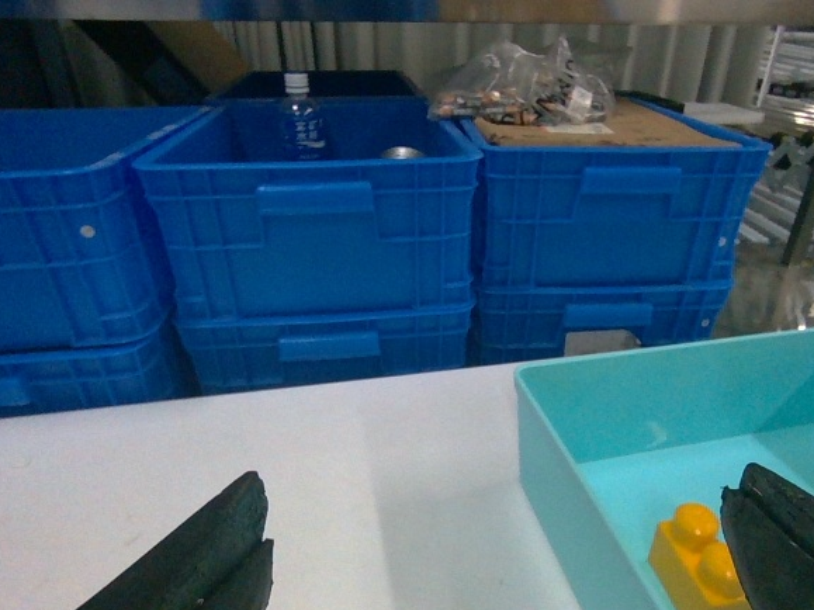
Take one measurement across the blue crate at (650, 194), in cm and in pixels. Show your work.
Actual span ≈ 29.7 cm
Edges: (482, 201), (749, 191)
Span in the image = √((749 - 482)² + (201 - 191)²) = 267 px
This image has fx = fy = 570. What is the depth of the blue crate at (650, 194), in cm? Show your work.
Distance = focal length · actual span / span in the image = 570 · 29.7 / 267 = 63.4 cm
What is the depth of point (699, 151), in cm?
58.7
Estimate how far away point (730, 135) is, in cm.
66.0
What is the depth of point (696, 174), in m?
0.598
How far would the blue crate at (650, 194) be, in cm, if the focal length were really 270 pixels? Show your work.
Distance = focal length · actual span / span in the image = 270 · 29.7 / 267 = 30.0 cm
